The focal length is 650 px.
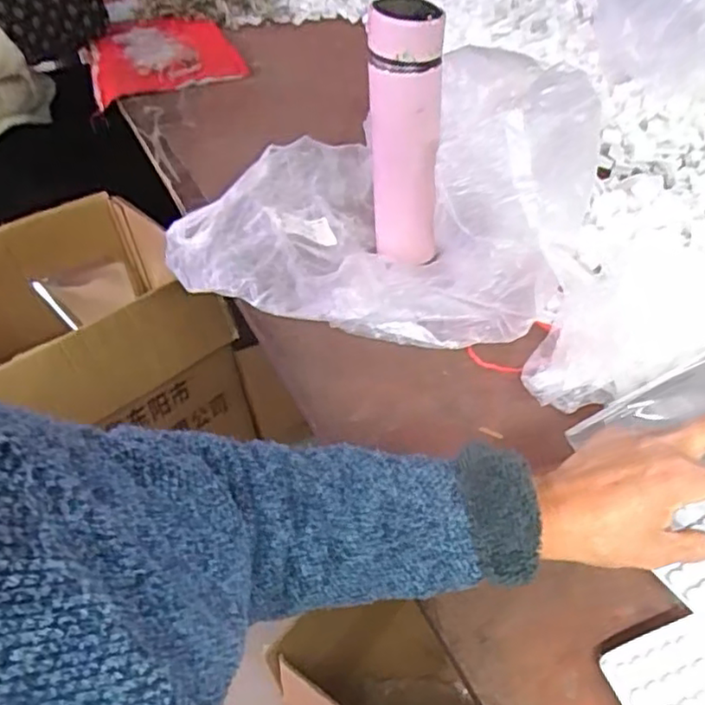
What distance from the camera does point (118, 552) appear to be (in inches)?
8.88

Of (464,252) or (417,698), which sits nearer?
(464,252)

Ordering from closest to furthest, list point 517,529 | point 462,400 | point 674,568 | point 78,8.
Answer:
point 517,529, point 674,568, point 462,400, point 78,8

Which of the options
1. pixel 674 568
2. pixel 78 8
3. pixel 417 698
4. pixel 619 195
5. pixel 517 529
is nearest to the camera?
pixel 517 529

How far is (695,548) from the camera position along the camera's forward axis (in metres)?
0.358

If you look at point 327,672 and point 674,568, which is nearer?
point 674,568

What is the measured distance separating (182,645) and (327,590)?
141mm

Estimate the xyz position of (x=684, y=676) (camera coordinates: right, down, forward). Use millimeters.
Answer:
(201, 196, 353)

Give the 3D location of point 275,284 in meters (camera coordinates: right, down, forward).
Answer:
(-0.072, -0.064, 0.674)

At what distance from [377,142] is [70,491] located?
493 millimetres

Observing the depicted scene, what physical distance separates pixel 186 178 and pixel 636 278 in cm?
56.1

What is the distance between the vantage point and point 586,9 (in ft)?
3.714

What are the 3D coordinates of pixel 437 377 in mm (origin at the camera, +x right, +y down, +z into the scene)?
(77, 24, 575)

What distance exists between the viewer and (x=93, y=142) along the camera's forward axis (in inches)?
50.85

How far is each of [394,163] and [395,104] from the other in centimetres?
5.5

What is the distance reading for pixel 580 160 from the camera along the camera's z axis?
595 millimetres

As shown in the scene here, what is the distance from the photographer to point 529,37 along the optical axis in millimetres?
963

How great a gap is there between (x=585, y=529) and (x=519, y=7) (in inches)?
40.82

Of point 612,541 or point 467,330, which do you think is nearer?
point 612,541

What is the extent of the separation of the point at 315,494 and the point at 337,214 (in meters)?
0.421

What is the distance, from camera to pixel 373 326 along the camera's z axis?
0.605 m

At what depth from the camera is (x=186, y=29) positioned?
126.6cm

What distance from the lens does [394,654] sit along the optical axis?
999 mm
